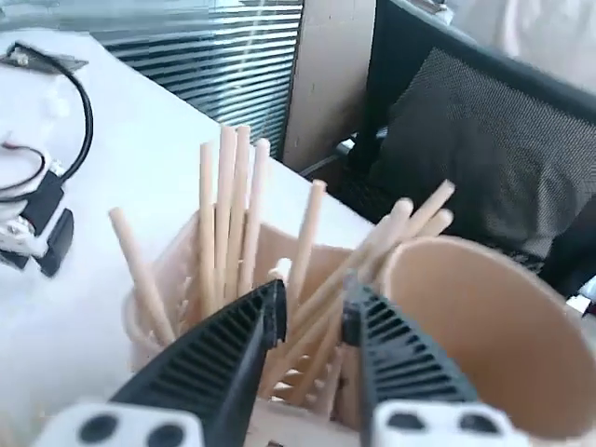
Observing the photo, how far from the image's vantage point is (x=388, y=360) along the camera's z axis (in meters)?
0.093

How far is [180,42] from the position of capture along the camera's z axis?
85.5 centimetres

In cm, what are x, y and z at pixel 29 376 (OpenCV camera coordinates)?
(-18.4, 11.1, 29.5)

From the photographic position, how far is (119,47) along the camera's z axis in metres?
0.754

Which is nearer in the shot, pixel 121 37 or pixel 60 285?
pixel 60 285

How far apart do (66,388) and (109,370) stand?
0.095 feet

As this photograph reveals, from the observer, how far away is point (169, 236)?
415 millimetres

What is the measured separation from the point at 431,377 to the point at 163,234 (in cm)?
36.3

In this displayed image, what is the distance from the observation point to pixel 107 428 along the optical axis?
0.072m

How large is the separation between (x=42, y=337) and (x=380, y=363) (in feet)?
1.022

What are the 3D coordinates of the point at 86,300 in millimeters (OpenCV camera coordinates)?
(-170, 68, 349)

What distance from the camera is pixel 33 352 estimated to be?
0.308m

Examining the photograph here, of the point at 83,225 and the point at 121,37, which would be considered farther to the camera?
the point at 121,37

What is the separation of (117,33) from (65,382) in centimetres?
63.9

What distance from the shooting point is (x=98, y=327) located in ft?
1.096

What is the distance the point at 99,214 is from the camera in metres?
0.418

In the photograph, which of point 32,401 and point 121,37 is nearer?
point 32,401

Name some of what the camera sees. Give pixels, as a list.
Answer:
- cup (476, 326)
